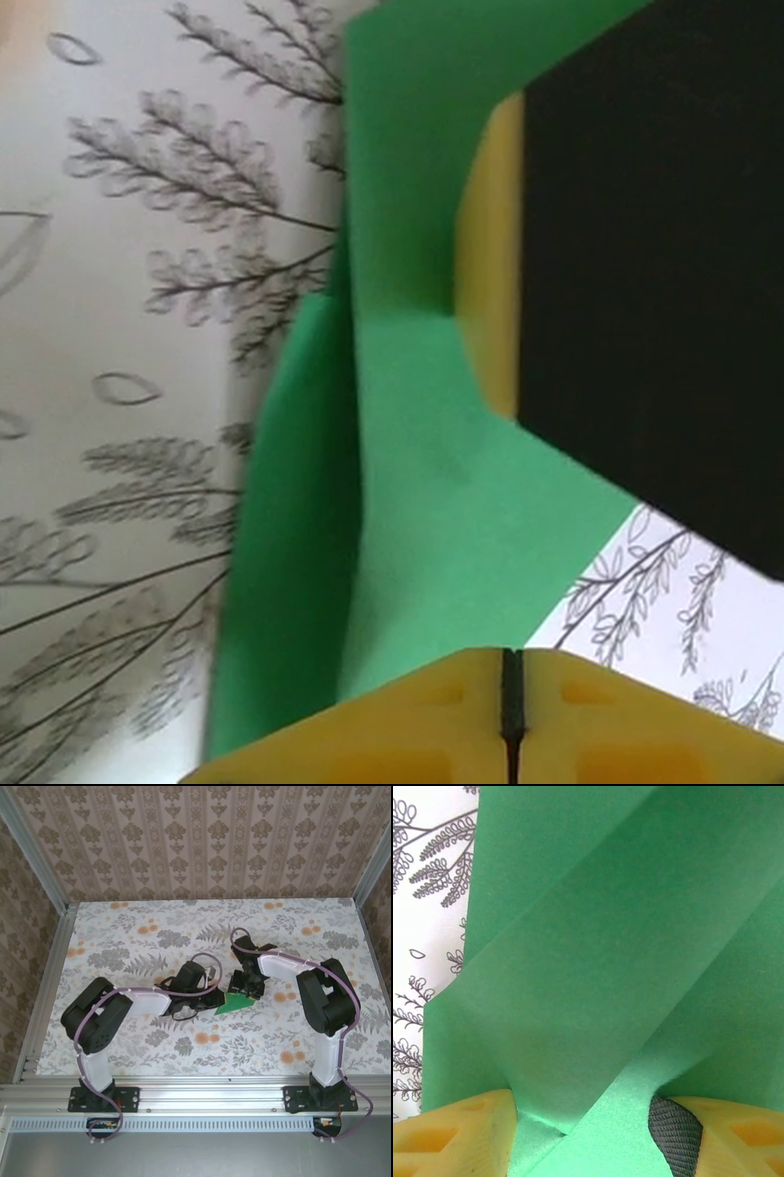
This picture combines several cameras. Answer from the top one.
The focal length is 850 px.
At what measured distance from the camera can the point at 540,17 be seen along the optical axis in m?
0.131

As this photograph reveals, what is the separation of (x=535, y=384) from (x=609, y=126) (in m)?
0.027

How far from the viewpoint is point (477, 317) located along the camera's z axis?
101mm

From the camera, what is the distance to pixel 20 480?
9.3 centimetres

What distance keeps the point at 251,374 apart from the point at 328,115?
36mm

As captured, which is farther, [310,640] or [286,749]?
[310,640]

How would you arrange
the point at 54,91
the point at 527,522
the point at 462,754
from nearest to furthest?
the point at 462,754
the point at 54,91
the point at 527,522

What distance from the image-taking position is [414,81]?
0.120 meters

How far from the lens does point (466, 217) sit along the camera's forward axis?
0.360 feet

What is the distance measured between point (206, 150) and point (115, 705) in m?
0.065

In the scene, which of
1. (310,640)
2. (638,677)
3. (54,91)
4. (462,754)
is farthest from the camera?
(638,677)

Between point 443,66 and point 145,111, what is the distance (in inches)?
1.77

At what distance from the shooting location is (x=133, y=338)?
0.100 metres

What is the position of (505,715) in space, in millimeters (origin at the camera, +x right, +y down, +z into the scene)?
(10, 28, 73)

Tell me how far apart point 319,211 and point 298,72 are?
1.8 centimetres

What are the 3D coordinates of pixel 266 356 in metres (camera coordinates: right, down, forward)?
(-0.016, -0.005, 0.110)

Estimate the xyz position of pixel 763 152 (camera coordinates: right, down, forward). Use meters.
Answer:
(0.031, -0.020, 0.068)

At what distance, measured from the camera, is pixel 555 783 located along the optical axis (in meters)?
0.063

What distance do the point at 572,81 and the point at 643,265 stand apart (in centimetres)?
2.1

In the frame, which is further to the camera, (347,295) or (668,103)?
(347,295)

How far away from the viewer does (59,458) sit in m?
0.095

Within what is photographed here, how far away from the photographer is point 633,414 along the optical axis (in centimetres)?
7.9
